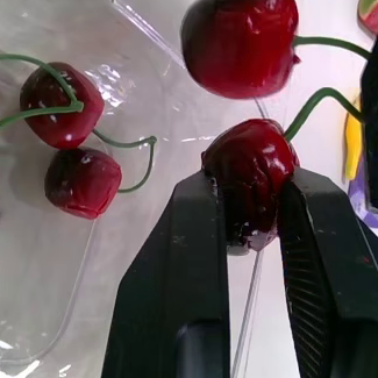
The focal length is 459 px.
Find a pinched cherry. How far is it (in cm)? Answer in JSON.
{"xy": [249, 167], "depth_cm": 9.3}
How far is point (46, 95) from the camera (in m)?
0.16
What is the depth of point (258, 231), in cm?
9.4
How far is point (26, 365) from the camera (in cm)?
17.9
